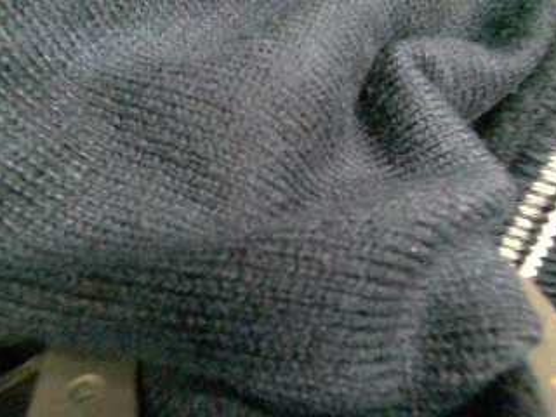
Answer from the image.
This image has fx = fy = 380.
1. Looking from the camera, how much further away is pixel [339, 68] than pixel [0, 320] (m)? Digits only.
0.027
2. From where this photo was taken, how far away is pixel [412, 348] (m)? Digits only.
0.065
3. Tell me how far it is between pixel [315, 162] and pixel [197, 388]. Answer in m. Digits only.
0.049
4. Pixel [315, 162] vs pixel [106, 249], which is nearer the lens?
pixel [106, 249]
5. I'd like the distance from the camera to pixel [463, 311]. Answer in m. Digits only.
0.066
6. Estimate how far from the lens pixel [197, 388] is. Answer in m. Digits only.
0.062
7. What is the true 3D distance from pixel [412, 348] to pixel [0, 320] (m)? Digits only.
0.070
